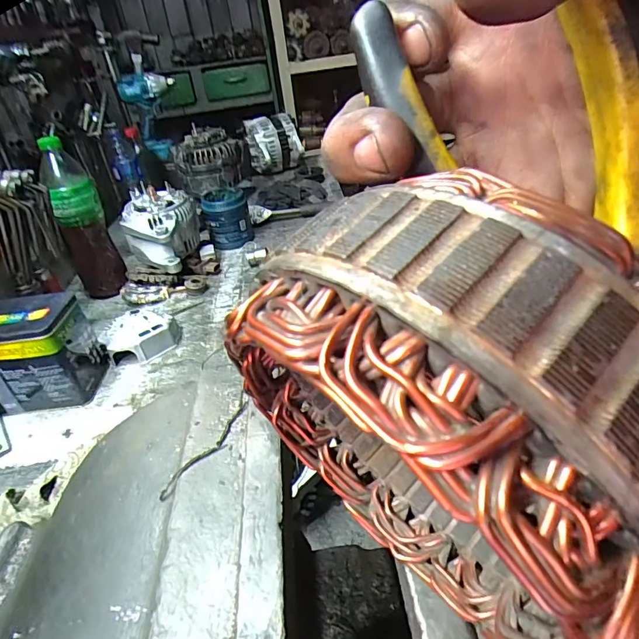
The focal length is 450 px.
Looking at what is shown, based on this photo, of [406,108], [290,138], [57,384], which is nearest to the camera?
[406,108]

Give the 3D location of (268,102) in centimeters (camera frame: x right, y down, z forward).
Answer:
(-23.6, -101.2, 209.0)

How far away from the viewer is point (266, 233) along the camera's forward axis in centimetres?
100.3

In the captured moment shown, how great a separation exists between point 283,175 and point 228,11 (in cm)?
127.4

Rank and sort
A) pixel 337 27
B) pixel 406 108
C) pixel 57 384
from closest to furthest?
pixel 406 108, pixel 57 384, pixel 337 27

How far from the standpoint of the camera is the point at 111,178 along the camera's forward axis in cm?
102.3

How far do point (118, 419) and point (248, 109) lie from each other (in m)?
1.857

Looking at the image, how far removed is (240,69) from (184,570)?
6.964ft

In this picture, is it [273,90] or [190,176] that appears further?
[273,90]

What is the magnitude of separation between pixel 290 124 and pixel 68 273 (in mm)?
761

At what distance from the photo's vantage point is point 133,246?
2.744ft

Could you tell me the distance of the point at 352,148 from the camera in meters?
0.121

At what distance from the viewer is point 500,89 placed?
13.9 centimetres

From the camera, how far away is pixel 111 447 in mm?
239

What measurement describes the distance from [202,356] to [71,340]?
186 mm

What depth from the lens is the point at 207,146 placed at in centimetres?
104.1

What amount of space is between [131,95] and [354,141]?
50.82 inches

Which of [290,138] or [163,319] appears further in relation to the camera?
[290,138]

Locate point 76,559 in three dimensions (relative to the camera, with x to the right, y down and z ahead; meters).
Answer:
(-0.101, 0.100, 0.186)

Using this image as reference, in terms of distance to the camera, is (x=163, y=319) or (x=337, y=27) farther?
(x=337, y=27)

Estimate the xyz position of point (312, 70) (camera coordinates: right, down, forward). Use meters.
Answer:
(-0.027, -1.002, 1.807)

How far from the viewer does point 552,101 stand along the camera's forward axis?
13.6 centimetres

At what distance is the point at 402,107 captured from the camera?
0.120 metres
